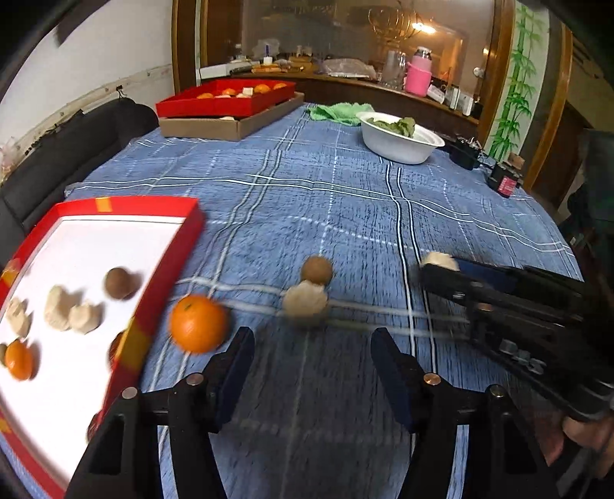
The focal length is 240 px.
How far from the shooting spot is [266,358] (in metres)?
0.13

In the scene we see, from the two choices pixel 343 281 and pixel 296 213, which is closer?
pixel 343 281

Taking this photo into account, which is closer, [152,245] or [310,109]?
[152,245]

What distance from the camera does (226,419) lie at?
6.7 cm

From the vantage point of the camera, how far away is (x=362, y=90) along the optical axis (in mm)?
590

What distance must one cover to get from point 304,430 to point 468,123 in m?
0.89

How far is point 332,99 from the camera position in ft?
2.12

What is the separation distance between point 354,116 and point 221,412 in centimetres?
55.3

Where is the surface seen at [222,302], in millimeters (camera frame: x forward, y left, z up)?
(148, 57, -20)

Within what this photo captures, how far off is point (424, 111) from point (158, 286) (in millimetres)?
832

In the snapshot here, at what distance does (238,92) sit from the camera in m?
0.38

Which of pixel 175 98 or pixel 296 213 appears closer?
pixel 296 213

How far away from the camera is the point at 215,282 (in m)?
0.16

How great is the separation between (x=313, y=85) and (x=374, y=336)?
849 mm

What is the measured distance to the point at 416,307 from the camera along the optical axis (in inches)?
6.26

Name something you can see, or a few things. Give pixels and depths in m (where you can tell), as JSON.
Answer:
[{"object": "cardboard box", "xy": [230, 128], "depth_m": 0.316}, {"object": "orange", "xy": [19, 361]}, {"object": "green cloth", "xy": [338, 111], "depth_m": 0.427}, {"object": "dark sofa", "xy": [77, 146]}, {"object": "beige fruit", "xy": [304, 303], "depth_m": 0.136}, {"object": "red tray", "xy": [188, 230], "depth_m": 0.166}]

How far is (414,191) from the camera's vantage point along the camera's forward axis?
0.27m

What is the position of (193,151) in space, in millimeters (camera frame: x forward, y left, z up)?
(304, 180, 189)
